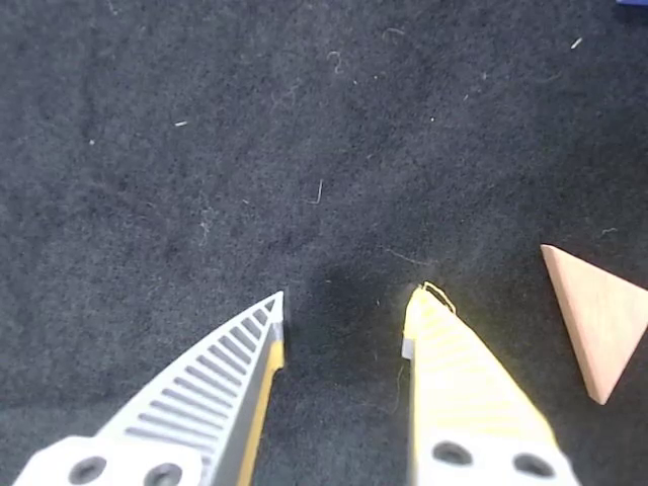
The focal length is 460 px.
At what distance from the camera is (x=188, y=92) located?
0.14 metres

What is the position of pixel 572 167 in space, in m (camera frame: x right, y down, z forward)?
(0.074, -0.023, 0.137)

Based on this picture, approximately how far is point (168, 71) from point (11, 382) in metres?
0.11

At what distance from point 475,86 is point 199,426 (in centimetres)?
11.7

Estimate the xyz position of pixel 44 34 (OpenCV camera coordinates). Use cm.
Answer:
(-8.5, -6.4, 13.9)

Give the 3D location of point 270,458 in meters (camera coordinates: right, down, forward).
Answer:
(-0.017, 0.068, 0.146)

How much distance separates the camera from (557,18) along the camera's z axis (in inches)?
5.30

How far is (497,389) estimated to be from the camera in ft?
0.30

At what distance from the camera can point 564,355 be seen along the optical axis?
14.0cm

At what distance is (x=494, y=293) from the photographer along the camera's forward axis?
0.458 ft

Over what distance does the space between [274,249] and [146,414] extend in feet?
0.22

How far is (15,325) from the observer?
14.6 cm

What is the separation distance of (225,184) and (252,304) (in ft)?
0.12

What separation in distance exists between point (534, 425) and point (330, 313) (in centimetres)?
7.1

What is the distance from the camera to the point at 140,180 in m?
0.14

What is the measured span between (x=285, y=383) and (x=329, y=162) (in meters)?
0.07

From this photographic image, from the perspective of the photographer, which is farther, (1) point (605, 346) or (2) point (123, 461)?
(1) point (605, 346)

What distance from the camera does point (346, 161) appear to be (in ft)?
0.46

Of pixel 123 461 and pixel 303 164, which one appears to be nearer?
pixel 123 461

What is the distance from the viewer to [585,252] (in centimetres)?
13.8
